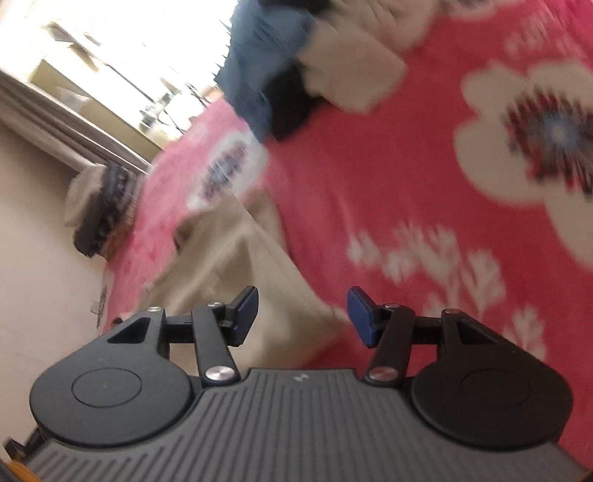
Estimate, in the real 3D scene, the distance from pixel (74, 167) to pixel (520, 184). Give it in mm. Estimated: 1980 mm.
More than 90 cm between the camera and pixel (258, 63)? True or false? False.
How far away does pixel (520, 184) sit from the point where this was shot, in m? The camera is 0.163 m from pixel (520, 184).
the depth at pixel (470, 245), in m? About 0.172 m from the camera.
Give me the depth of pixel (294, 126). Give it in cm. Depth: 37.9 cm.
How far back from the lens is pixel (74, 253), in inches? It's about 48.9 in away.
